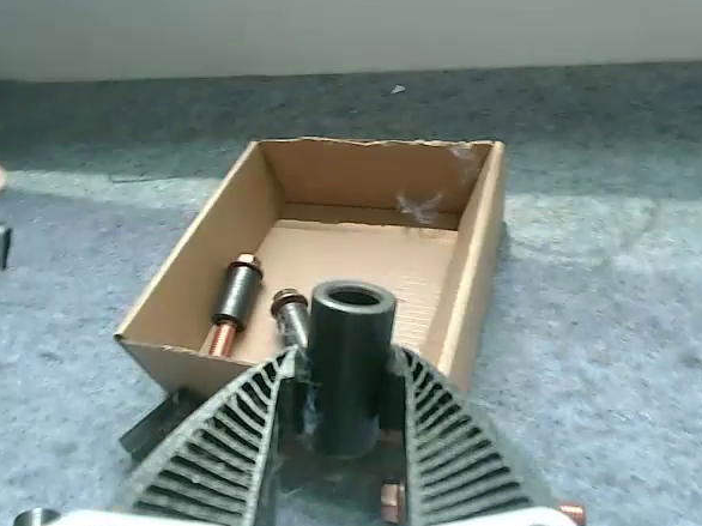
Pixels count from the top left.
In terms of depth, which comes first from the camera: pixel (689, 483) or the sleeve at (351, 330)? -> The sleeve at (351, 330) is closest.
How far back is pixel (194, 52) relative to pixel (149, 406), as seen by the camera? -> Around 24.5 cm deeper.
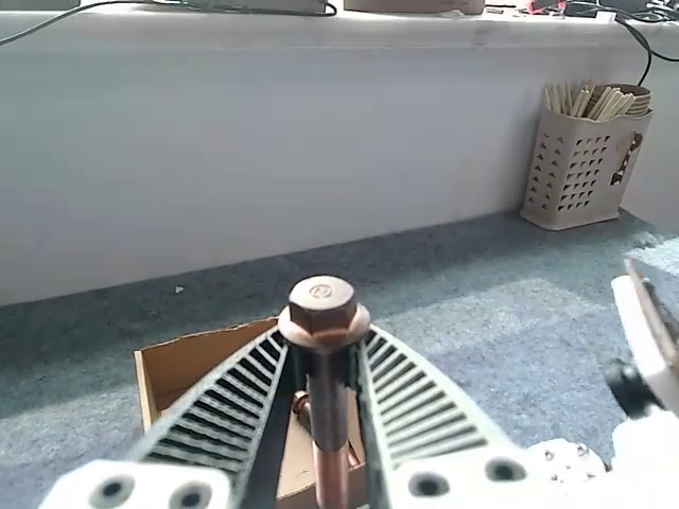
In terms of depth, which comes first from the camera: the bolt at (320, 305) or pixel (15, 193)? -> The bolt at (320, 305) is closest.
How far back is pixel (349, 59) relative to pixel (154, 39), as seen by the camera? -> Around 9.1 cm deeper.
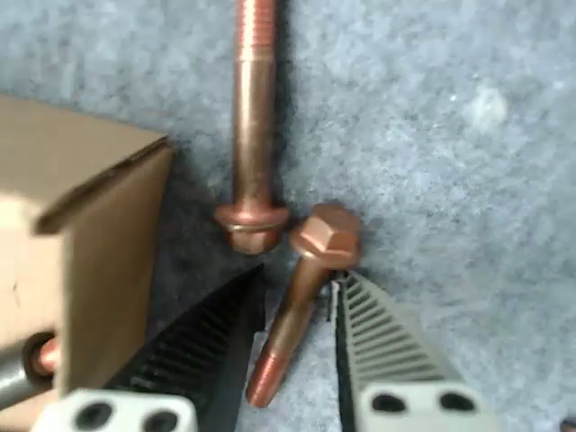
In terms of depth, which comes first from the camera: the box wall at (81, 244) or pixel (538, 299)? -> The box wall at (81, 244) is closest.
How far back is pixel (447, 339) relative to pixel (407, 13), as seen by the camera? -> Around 3.6 cm deeper.
